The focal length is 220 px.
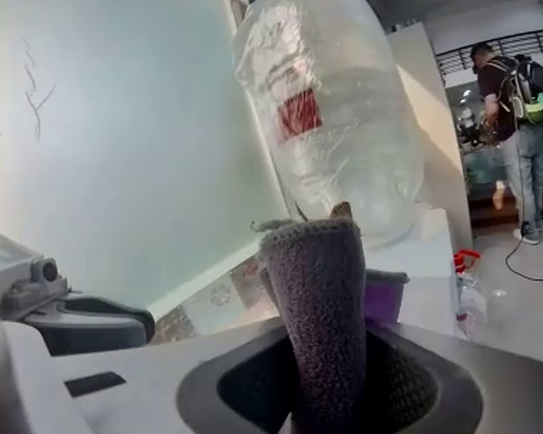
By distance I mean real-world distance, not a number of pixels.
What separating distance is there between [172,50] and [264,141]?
0.536 m

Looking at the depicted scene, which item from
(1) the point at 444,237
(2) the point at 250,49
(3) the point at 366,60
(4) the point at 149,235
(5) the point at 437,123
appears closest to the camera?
(3) the point at 366,60

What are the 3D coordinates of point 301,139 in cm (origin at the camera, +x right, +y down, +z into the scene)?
(4.2, -11.7, 31.4)

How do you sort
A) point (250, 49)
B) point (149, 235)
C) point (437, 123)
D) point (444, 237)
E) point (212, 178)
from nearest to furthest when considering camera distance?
point (444, 237)
point (250, 49)
point (149, 235)
point (212, 178)
point (437, 123)

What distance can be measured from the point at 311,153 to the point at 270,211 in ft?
2.187

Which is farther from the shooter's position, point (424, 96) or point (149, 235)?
point (424, 96)

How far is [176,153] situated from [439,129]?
154.9 centimetres

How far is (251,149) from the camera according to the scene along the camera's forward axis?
0.942 meters

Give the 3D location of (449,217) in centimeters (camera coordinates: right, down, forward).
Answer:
(129.6, 0.3, 124.7)

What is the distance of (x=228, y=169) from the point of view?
0.861 m

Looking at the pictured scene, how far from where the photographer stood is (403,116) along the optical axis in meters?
0.257

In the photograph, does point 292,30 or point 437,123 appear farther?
point 437,123

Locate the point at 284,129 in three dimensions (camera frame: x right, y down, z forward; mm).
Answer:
(16, -139, 335)

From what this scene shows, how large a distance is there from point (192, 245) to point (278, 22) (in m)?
0.662

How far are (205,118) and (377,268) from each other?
0.806 m

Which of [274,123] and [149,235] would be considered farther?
[149,235]

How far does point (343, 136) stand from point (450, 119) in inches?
56.50

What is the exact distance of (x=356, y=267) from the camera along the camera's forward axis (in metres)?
0.069

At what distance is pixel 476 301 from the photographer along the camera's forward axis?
685 mm

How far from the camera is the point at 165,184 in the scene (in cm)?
70.7

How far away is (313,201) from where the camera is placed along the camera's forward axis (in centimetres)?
35.7

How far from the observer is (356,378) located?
0.233ft

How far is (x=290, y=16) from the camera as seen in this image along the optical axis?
0.835 ft
